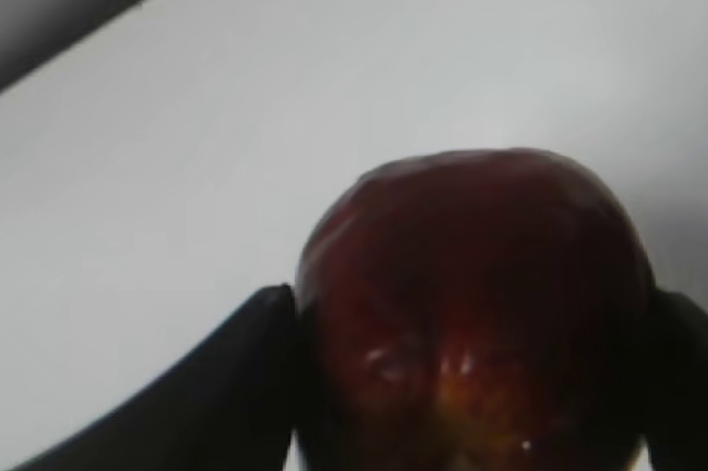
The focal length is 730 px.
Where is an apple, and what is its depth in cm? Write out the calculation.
Position in the image: (475, 283)
Edges: (303, 338), (639, 338)
Apparent size = 639 - 303 = 336 px
Physical size ~ 4.9 cm
Distance = focal length * physical size / apparent size = 730 * 4.9 / 336 = 10.6 cm
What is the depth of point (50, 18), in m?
0.389
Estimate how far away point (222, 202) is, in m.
0.369
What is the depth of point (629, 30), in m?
0.320
